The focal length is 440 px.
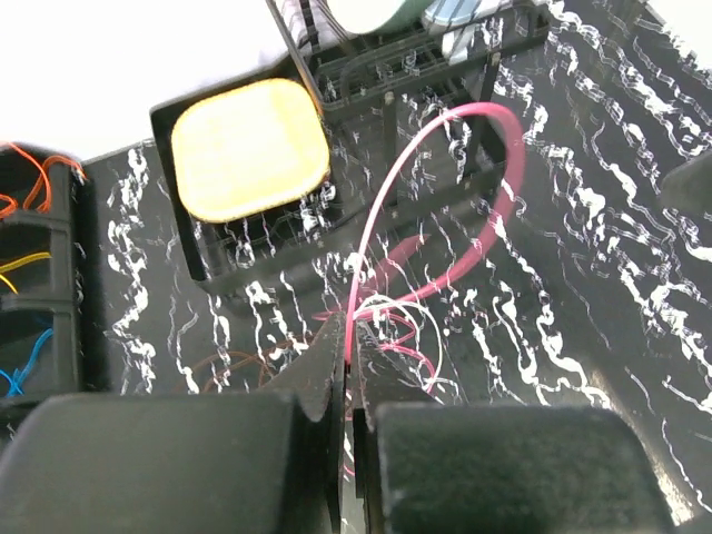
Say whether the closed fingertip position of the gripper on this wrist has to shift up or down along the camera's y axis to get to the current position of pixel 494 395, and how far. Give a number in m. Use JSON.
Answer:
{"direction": "down", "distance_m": 0.119}

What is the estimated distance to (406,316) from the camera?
52.3 cm

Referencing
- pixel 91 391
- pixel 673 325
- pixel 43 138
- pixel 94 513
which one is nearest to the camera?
pixel 94 513

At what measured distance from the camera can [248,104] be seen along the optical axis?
607mm

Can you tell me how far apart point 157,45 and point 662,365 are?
712 mm

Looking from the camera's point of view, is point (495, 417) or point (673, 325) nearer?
point (495, 417)

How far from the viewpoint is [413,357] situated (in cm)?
50.4

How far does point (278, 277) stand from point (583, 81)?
0.523 m

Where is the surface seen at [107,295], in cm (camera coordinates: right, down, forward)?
(-33.5, 3.3, 57.7)

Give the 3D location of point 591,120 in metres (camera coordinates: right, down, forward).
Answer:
(0.327, -0.211, 0.602)

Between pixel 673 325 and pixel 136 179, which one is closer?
pixel 673 325

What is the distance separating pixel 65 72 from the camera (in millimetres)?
535

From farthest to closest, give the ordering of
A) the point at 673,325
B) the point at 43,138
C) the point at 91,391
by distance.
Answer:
the point at 43,138 > the point at 91,391 > the point at 673,325

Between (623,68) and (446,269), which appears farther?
(623,68)

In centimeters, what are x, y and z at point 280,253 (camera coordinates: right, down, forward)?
(-8.8, -2.1, 49.7)

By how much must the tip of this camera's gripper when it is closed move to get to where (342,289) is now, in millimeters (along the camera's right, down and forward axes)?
(-18, 4, 396)

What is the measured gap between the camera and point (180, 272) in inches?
22.78

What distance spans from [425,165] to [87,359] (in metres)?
0.512

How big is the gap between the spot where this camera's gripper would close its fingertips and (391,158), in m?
0.305

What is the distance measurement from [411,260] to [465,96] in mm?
256

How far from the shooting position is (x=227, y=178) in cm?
56.6

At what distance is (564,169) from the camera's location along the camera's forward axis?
57.7 cm

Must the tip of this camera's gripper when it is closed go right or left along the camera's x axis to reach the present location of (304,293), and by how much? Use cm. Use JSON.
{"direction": "left", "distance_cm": 6.5}

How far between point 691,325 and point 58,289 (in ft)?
2.481

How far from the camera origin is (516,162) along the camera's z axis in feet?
1.931

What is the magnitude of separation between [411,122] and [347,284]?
26.4 cm

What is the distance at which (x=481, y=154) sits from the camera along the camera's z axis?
590mm
